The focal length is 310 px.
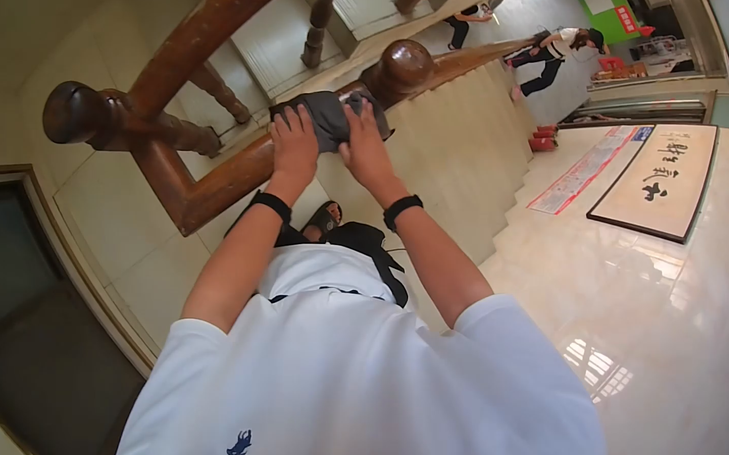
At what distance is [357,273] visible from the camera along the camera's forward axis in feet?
1.616

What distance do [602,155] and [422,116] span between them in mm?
1580

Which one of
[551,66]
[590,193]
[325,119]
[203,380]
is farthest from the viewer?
[551,66]

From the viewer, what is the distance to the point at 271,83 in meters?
0.887

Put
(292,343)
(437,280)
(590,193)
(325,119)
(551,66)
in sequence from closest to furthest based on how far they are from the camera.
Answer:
1. (292,343)
2. (437,280)
3. (325,119)
4. (590,193)
5. (551,66)

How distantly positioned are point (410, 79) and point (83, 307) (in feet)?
5.619

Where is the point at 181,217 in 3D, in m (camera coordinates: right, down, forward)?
(-0.346, -0.019, 0.524)

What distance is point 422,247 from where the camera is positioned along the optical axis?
0.450 metres

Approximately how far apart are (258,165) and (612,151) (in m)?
2.536

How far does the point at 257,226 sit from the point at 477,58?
1010 mm

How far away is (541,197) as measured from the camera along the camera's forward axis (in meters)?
2.093

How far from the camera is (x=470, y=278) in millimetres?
396

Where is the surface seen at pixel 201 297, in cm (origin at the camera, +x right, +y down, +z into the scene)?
(-18.0, 7.9, 31.0)

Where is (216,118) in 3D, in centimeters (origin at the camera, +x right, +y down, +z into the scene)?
(-52.3, -39.7, 98.8)

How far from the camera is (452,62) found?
79.7cm

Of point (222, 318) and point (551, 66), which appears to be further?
point (551, 66)

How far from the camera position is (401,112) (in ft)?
5.158

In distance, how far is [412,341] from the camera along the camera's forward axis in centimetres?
33.8

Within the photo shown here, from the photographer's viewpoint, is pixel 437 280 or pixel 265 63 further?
pixel 265 63

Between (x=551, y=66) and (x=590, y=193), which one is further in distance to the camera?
(x=551, y=66)

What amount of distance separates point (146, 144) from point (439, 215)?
1409 millimetres

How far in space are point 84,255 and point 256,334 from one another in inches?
58.07

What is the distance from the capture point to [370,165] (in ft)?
1.700
